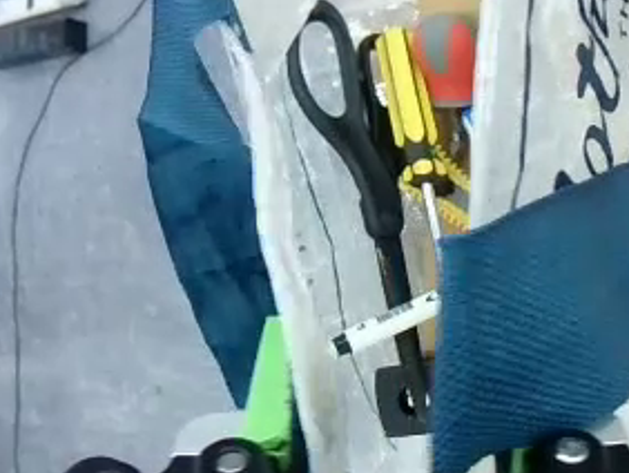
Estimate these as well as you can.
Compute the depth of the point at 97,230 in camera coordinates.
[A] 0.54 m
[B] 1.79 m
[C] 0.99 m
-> [B] 1.79 m
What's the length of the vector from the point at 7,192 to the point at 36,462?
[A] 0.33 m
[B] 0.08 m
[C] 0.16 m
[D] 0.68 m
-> [D] 0.68 m
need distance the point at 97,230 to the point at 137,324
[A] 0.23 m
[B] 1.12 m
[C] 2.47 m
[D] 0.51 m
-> [A] 0.23 m
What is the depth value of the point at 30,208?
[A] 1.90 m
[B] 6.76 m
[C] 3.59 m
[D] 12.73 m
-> [A] 1.90 m
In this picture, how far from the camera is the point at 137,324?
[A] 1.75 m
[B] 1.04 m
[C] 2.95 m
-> [A] 1.75 m
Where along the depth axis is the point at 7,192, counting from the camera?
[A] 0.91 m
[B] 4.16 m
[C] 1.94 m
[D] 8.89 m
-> [C] 1.94 m
